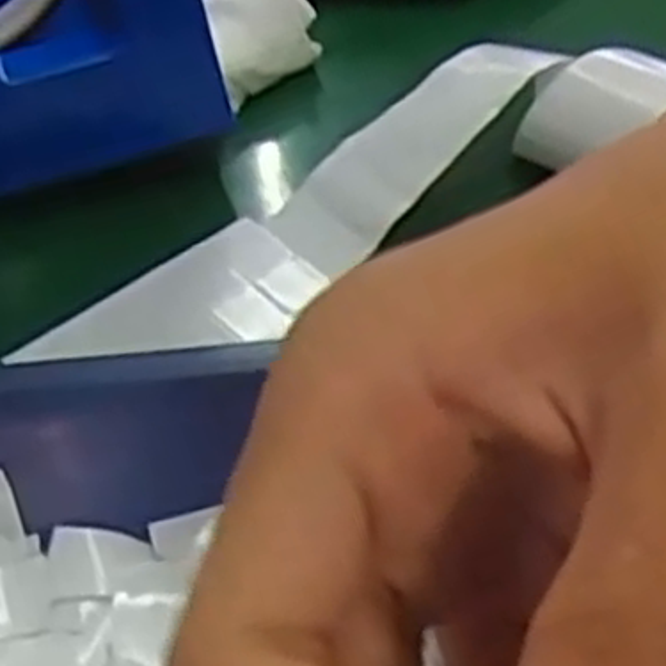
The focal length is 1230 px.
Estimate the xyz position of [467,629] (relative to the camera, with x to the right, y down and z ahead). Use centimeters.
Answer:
(2.0, 4.4, 18.3)

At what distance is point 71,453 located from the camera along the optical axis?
24.7 centimetres

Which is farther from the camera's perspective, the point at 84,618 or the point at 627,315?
the point at 84,618

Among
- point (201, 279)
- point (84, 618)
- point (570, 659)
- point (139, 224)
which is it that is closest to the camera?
point (570, 659)

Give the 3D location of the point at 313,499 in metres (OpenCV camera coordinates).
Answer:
(-0.002, 0.019, 0.142)

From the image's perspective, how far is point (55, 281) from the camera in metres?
0.35

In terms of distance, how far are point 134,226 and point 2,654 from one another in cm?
14.6

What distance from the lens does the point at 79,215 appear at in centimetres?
33.6

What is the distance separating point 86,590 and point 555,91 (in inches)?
7.15

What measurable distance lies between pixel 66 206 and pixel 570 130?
0.14 meters

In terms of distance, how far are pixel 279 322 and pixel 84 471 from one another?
0.07 metres

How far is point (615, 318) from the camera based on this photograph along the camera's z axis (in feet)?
0.48

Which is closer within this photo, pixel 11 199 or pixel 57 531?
pixel 57 531

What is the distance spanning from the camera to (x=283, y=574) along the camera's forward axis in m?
0.14

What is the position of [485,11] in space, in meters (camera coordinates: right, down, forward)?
(0.054, -0.113, 0.428)

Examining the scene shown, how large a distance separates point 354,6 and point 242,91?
0.07m

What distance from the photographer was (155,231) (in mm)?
352

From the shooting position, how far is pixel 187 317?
0.31 metres

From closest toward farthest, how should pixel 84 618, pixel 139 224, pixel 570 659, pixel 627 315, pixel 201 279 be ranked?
1. pixel 570 659
2. pixel 627 315
3. pixel 84 618
4. pixel 201 279
5. pixel 139 224

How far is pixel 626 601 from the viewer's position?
12.4cm

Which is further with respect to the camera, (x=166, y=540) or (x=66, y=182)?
(x=66, y=182)

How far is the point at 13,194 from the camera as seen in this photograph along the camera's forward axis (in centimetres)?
32.3

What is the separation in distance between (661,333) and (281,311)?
17.2 cm
